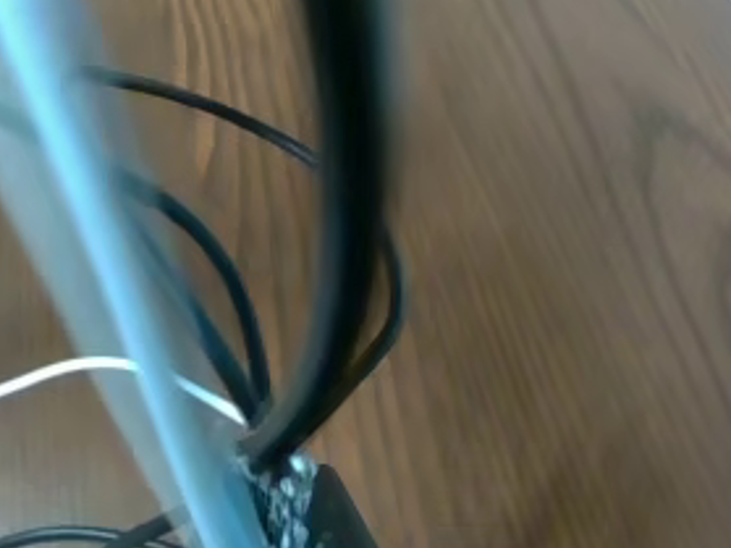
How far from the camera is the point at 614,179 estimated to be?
459 millimetres

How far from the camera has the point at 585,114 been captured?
0.485 metres

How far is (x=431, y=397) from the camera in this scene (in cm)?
37.7

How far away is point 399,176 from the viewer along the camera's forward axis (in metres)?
0.445

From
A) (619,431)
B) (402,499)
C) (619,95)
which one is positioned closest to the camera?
(402,499)

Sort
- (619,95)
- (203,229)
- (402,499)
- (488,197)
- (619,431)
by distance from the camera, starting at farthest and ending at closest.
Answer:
(619,95), (488,197), (203,229), (619,431), (402,499)

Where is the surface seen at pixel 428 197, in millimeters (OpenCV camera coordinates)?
(30, -39, 439)

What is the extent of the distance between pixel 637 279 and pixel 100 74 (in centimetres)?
30.3

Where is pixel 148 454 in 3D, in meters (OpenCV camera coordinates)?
(-0.090, 0.075, 0.347)

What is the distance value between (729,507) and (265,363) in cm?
19.8

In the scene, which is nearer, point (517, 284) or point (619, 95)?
point (517, 284)

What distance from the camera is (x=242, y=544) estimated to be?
0.264ft

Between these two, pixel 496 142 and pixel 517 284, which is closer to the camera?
pixel 517 284

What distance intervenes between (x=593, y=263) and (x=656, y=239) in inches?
1.46

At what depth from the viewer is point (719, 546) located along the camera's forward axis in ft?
1.170

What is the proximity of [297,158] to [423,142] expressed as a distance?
0.069 m

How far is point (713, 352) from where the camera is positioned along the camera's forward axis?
0.407 meters

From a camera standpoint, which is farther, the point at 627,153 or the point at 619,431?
the point at 627,153

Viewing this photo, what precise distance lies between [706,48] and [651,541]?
1.013ft

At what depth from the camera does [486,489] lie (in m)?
0.357

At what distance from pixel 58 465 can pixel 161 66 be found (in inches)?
9.33

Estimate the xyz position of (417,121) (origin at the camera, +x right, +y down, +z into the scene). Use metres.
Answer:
(0.027, -0.083, 0.468)

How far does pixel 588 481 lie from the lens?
365 millimetres
